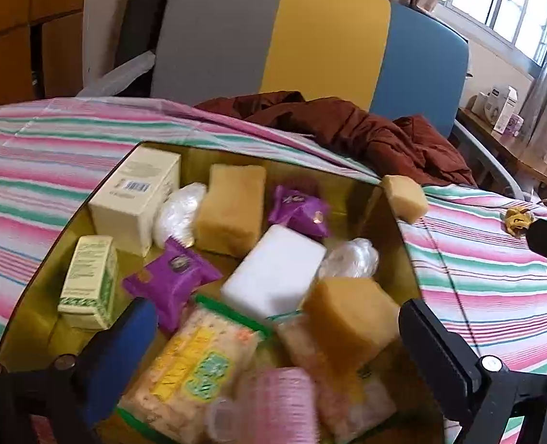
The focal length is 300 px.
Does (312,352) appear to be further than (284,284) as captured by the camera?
No

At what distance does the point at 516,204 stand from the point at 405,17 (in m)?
0.746

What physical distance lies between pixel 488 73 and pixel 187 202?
1611 mm

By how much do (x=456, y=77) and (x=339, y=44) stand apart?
49.1 centimetres

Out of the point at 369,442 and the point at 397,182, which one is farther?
the point at 397,182

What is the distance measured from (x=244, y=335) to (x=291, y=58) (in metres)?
0.887

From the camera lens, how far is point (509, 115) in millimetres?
983

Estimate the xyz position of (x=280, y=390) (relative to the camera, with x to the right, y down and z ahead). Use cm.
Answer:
(0.4, 9.3, 14.5)

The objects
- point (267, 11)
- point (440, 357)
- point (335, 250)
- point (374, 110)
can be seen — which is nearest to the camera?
point (440, 357)

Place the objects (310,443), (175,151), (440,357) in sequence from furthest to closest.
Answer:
(175,151) → (310,443) → (440,357)

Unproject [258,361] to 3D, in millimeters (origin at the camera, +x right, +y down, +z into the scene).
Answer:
(-11, 99, 195)

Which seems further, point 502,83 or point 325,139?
point 502,83

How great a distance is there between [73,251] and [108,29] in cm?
130.0

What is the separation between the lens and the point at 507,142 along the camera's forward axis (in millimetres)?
958

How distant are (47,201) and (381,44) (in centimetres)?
100.9

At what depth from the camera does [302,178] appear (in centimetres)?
31.7

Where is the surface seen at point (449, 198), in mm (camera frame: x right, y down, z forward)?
(298, -37, 438)

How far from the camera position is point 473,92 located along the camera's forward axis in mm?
1152

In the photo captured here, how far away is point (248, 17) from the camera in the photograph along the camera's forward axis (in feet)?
2.539

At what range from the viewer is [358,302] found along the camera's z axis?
200 mm

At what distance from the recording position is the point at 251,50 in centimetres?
82.7

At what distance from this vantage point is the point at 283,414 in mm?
134

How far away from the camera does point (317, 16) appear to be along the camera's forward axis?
2.544 ft
